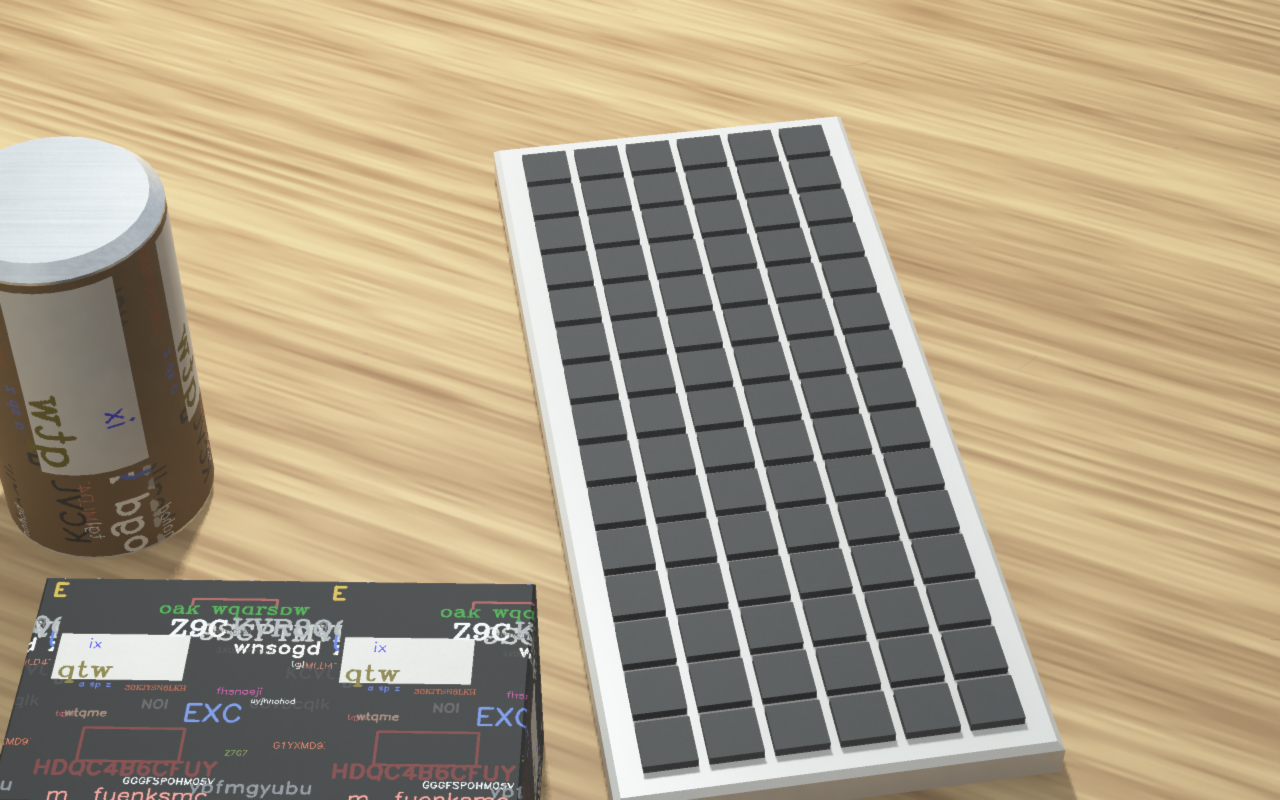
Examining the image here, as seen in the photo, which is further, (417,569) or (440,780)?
(417,569)

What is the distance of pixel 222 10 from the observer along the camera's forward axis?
3.254 feet

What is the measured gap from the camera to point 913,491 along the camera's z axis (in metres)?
0.774

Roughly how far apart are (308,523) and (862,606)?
0.180 meters

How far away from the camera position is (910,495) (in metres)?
0.770

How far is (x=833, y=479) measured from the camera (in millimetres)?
775

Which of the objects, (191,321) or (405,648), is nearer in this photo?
(405,648)

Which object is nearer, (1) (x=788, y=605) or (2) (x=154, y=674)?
(2) (x=154, y=674)

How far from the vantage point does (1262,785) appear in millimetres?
709

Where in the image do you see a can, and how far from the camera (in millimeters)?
[95,354], 714 millimeters

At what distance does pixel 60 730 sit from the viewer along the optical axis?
2.095 ft

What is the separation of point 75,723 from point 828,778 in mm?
209

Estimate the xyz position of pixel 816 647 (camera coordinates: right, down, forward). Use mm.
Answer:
(52, 73, 729)

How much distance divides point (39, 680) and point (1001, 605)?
0.926ft

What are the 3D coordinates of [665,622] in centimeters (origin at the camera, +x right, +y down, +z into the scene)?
(0.8, 6.6, 73.3)

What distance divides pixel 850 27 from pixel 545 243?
193 millimetres

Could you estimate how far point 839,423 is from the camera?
31.24 inches

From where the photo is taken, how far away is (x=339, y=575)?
0.770m
